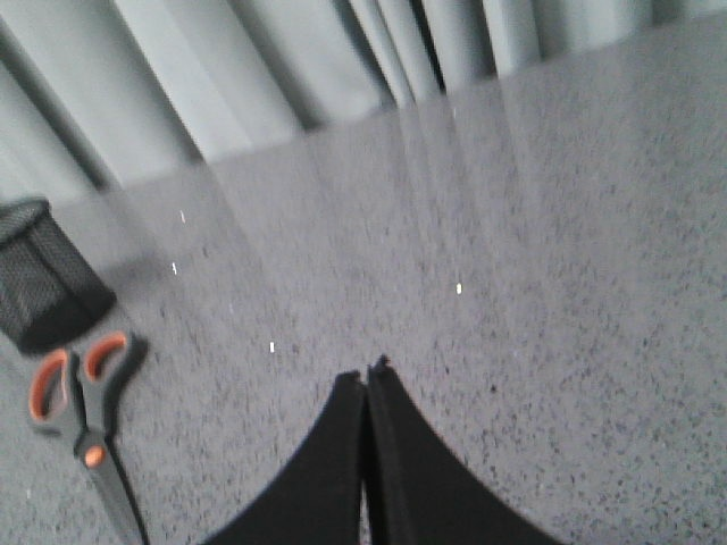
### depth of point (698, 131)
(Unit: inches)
15.3 in

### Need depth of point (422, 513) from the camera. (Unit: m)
0.065 m

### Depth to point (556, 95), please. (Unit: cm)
51.0 cm

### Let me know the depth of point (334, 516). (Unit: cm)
6.6 cm

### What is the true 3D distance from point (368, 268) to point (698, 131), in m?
0.247 m

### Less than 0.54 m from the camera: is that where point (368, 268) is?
yep

